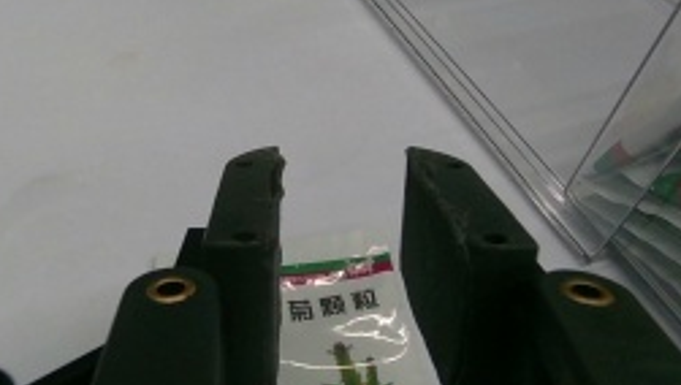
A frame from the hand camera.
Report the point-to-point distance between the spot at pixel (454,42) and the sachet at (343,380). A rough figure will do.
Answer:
Looks like 16 centimeters.
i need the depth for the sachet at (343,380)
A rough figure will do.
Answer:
The camera is 16 centimeters from the sachet at (343,380).
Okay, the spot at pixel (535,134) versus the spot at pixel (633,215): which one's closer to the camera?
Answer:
The spot at pixel (633,215), by the look of it.
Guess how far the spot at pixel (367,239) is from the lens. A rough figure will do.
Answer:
That's 19 centimeters.
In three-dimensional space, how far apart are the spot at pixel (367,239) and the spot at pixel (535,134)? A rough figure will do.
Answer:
Looks like 8 centimeters.
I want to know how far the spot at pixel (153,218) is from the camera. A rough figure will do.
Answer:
I'd estimate 18 centimeters.
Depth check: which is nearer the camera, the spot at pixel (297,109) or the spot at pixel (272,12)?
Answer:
The spot at pixel (297,109), I think.
